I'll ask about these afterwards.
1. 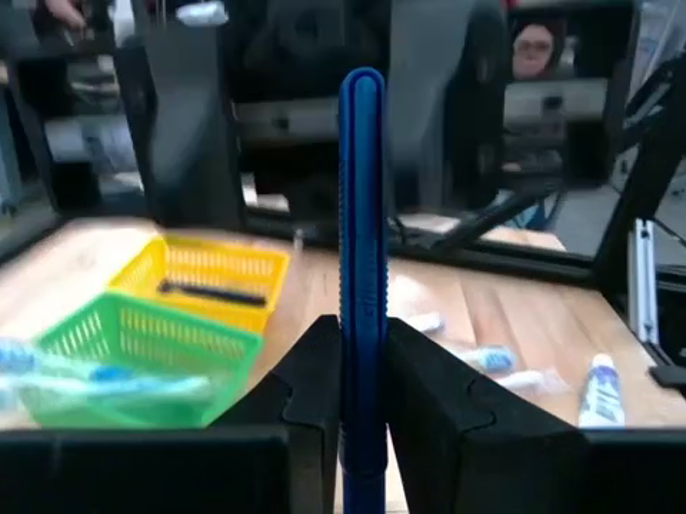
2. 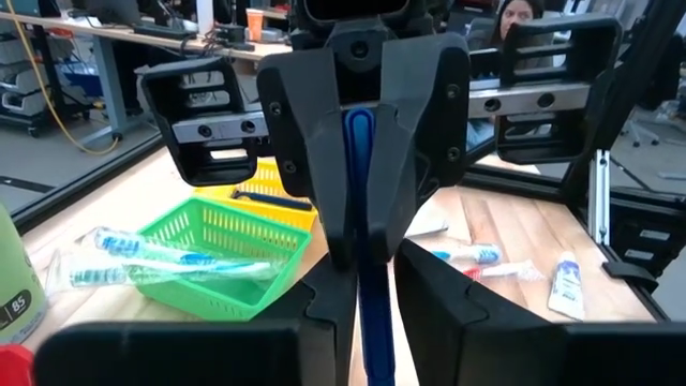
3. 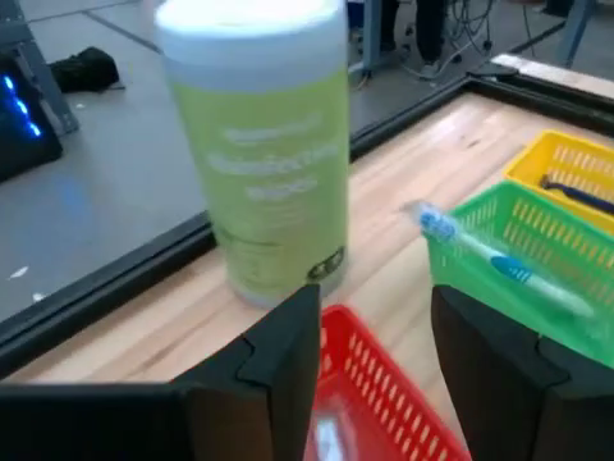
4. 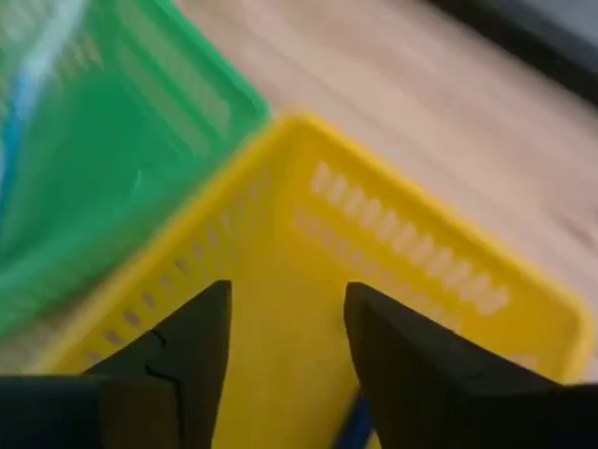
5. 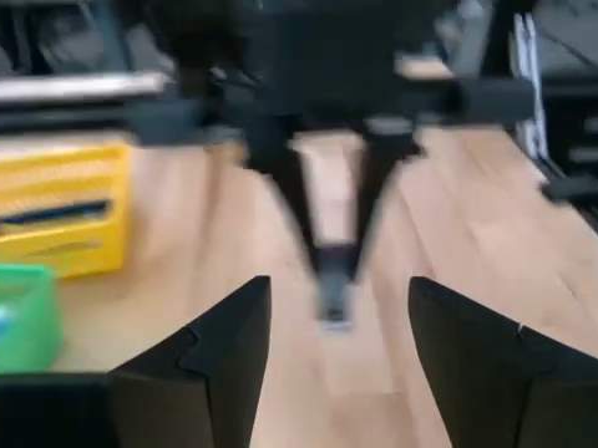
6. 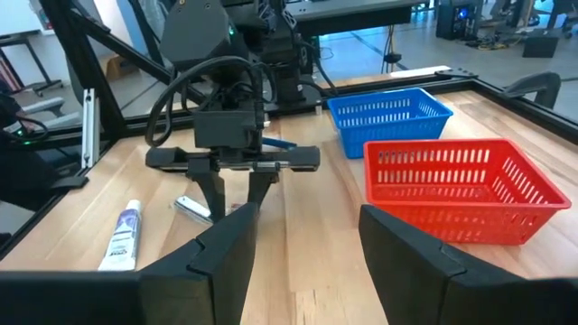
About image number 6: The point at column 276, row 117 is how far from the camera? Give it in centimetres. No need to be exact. 58
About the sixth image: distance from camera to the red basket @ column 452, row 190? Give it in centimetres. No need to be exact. 33
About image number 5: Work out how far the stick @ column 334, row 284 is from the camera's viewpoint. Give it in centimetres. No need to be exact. 19
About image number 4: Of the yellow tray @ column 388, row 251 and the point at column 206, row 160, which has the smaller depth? point at column 206, row 160
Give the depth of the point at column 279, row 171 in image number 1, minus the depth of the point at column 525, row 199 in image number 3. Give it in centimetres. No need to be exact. -19
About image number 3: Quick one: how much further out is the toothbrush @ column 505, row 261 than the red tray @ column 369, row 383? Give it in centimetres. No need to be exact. 4
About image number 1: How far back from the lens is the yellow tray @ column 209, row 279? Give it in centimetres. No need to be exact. 50
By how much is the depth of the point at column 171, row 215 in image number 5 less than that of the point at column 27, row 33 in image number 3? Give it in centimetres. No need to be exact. 163
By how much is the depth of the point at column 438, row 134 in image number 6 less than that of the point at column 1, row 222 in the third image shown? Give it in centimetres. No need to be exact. 141
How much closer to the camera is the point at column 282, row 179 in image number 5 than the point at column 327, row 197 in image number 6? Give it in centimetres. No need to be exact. 17
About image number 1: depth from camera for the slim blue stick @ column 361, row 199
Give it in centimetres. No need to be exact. 9
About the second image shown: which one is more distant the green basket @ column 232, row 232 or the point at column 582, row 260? point at column 582, row 260
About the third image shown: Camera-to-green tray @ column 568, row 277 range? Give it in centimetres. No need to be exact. 33
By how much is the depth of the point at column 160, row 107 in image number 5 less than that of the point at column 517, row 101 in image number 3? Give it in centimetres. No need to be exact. 39
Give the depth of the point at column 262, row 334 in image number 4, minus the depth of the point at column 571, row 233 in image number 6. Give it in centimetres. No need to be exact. -11
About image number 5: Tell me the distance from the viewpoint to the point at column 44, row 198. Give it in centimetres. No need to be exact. 37
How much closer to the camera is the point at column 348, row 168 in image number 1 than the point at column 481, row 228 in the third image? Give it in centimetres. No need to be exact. 26
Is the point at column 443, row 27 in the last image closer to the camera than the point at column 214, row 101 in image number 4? No.
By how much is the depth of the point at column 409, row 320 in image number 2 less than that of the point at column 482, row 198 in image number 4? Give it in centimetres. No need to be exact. 12
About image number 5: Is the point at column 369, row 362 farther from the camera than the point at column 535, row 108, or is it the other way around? point at column 369, row 362
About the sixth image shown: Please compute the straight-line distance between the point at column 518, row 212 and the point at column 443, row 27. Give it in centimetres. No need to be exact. 503
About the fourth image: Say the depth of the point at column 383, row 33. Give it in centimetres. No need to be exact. 24
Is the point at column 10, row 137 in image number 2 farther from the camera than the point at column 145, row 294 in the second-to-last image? Yes.
